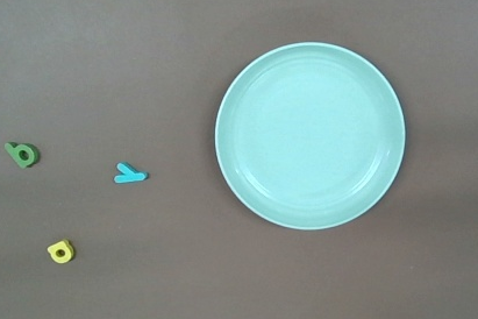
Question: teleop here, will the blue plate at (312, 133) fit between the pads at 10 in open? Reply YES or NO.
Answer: YES

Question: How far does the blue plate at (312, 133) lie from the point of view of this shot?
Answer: 19.3 in

